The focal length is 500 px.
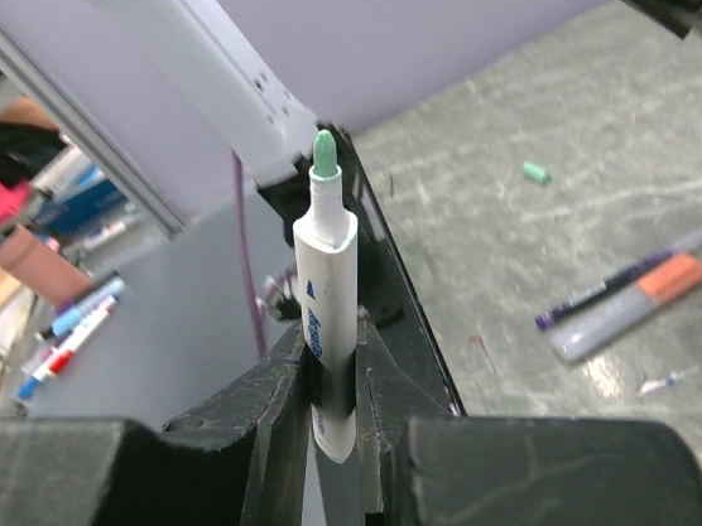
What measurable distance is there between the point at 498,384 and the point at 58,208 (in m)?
0.874

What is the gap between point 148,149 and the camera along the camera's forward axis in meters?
0.700

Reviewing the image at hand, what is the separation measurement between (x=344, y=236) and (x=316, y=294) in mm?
15

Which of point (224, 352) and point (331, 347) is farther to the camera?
point (224, 352)

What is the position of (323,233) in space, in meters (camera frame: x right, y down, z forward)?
(-0.005, -0.006, 0.095)

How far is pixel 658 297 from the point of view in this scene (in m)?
0.346

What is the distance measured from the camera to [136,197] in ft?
2.360

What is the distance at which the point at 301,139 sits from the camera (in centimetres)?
40.7

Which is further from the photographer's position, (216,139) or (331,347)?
(216,139)

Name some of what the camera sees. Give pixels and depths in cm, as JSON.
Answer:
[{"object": "white pen", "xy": [323, 256], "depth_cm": 9.6}, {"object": "green cap", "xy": [534, 173], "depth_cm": 49.7}, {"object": "orange cap", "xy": [671, 279], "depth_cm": 34.6}, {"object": "grey pen", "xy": [595, 332], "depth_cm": 35.2}, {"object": "dark pen", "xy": [620, 276], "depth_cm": 37.4}]

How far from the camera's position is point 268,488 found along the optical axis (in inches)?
2.76

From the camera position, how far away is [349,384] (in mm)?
125

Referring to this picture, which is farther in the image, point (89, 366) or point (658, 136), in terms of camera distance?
point (89, 366)

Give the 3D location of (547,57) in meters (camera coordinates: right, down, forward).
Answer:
(0.253, -0.265, 0.639)

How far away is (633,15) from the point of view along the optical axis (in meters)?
0.613

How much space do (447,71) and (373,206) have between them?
0.270 m

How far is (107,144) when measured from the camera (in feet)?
2.201

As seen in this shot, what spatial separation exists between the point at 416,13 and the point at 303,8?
150 millimetres
